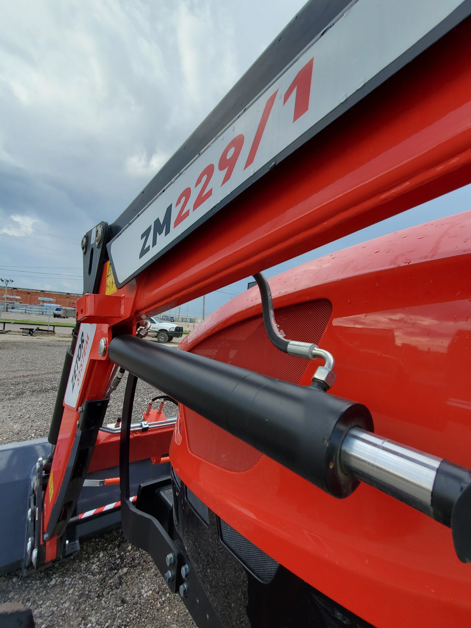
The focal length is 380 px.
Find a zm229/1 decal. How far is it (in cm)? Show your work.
Pixel: (225, 165)
Edges: (139, 255), (312, 60)
Size in the image = sqrt((312 - 139)^2 + (255 - 60)^2) = 261 px
True size: about 39.0 cm
Depth = focal length * true size / size in the image = 380 * 39.0 / 261 = 56.8 cm
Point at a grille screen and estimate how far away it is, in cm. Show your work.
Pixel: (258, 360)
Edges: (201, 457), (320, 299)
Size in the image = sqrt((320 - 201)^2 + (457 - 299)^2) = 198 px
True size: about 40.4 cm
Depth = focal length * true size / size in the image = 380 * 40.4 / 198 = 77.5 cm
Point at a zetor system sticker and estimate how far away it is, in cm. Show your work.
Pixel: (79, 363)
Edges: (69, 405), (89, 323)
Size in the image = sqrt((89 - 69)^2 + (405 - 323)^2) = 84 px
True size: about 24.4 cm
Depth = focal length * true size / size in the image = 380 * 24.4 / 84 = 110.4 cm
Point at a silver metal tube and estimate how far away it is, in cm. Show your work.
Pixel: (390, 468)
Edges: (342, 443), (431, 489)
Size in the image = sqrt((431 - 342)^2 + (489 - 443)^2) = 100 px
True size: about 10.2 cm
Depth = focal length * true size / size in the image = 380 * 10.2 / 100 = 38.8 cm
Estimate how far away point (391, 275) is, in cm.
55.1
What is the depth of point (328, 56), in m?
0.415
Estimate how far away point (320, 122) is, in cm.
42.0
